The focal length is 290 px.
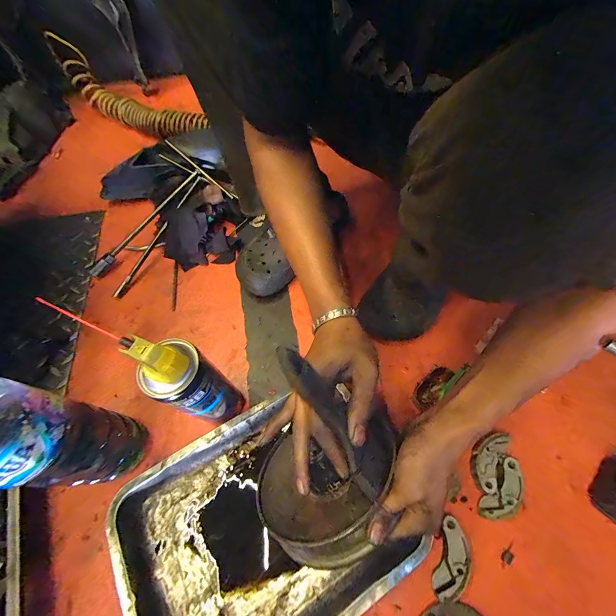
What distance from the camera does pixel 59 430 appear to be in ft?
0.93

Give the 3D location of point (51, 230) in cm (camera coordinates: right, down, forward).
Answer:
(-52.4, -15.9, 59.9)

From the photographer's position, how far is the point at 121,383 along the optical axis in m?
0.48

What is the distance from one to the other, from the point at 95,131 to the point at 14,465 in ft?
3.14

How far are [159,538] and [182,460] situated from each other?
9.5cm

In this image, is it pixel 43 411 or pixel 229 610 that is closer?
pixel 43 411

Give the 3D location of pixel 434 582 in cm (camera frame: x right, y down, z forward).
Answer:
(15.2, 33.0, 35.3)

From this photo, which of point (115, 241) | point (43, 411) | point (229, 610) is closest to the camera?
point (43, 411)

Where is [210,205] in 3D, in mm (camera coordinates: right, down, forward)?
(-197, -208, 592)

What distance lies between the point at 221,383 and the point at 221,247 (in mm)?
281

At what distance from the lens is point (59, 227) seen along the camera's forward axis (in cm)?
61.3

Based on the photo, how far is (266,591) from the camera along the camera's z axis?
13.97 inches

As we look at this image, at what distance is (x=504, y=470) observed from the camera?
1.307 ft

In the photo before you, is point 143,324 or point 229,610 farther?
point 143,324

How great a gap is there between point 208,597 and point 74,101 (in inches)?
46.17

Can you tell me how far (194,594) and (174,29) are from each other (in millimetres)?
657

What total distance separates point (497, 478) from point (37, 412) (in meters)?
0.53

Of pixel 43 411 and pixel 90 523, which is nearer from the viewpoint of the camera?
pixel 43 411

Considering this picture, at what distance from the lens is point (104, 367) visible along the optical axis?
0.48 meters

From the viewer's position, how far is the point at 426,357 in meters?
0.51

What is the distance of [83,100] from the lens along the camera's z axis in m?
0.82

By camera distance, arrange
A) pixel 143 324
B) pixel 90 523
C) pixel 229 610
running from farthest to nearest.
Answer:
1. pixel 143 324
2. pixel 90 523
3. pixel 229 610

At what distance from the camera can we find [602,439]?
0.47 metres
